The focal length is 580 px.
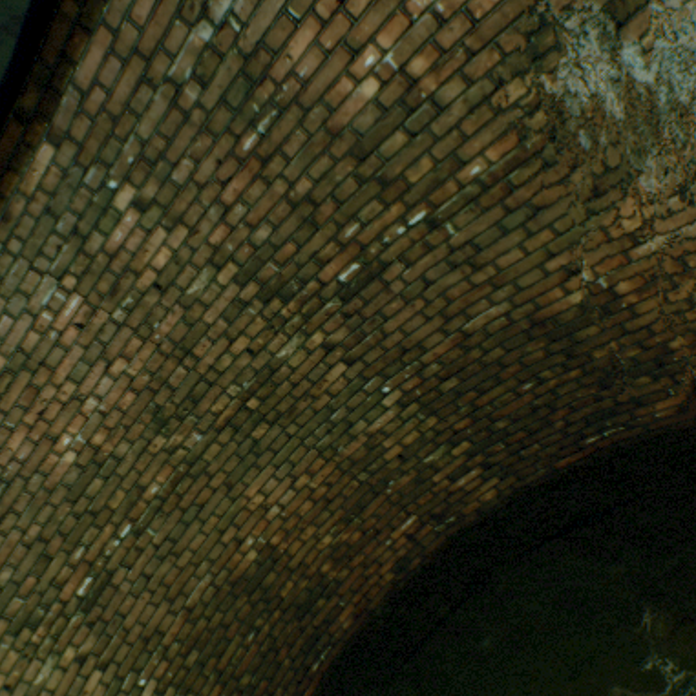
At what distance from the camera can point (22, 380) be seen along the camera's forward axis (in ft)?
12.3

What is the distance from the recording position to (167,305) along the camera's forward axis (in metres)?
3.73

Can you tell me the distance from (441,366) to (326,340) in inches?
31.4

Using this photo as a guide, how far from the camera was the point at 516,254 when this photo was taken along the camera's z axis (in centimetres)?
341

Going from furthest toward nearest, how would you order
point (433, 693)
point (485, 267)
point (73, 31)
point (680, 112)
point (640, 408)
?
point (433, 693)
point (640, 408)
point (485, 267)
point (73, 31)
point (680, 112)

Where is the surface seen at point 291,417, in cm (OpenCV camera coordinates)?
(-43, 53, 425)

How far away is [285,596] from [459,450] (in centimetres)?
194

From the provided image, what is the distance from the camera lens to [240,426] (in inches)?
166

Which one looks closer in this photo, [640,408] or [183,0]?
[183,0]

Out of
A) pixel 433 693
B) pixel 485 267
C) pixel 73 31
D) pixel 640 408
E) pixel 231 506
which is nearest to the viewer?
pixel 73 31

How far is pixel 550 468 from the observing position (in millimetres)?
4605

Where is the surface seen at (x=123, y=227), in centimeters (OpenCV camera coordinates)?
(-135, -71, 346)

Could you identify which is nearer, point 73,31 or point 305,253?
point 73,31

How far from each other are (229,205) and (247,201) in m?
0.11

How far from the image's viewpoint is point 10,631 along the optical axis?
3.89m

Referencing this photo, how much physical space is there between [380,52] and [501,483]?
3.27 metres

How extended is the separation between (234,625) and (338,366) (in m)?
2.47

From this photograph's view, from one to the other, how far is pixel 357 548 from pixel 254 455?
131 cm

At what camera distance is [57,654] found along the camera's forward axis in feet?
13.2

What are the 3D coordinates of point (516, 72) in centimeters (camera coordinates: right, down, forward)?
(69, -115, 271)

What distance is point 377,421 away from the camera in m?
4.33

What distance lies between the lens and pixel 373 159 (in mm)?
3156

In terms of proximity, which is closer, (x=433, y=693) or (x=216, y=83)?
(x=216, y=83)
